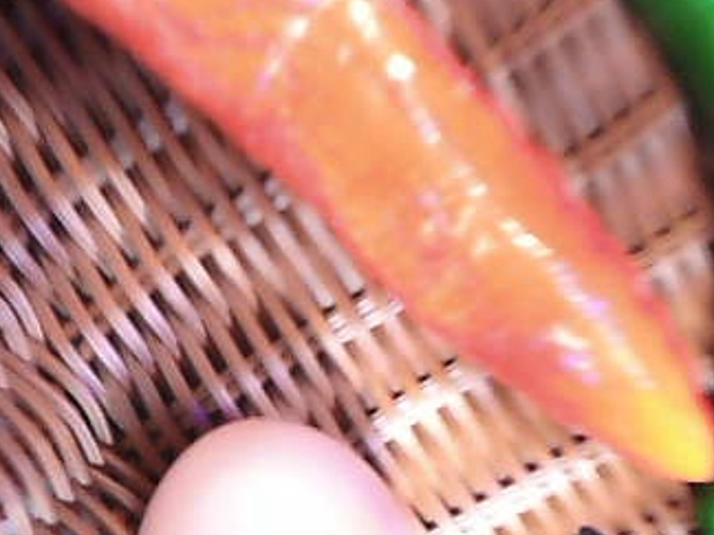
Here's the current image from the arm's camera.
Work out how far the orange-red vegetable located at 358,146 is from the camera's viewpoint.
13.9 centimeters
How far is the point at 347,172 from where the picture was taken?
14.1 centimeters
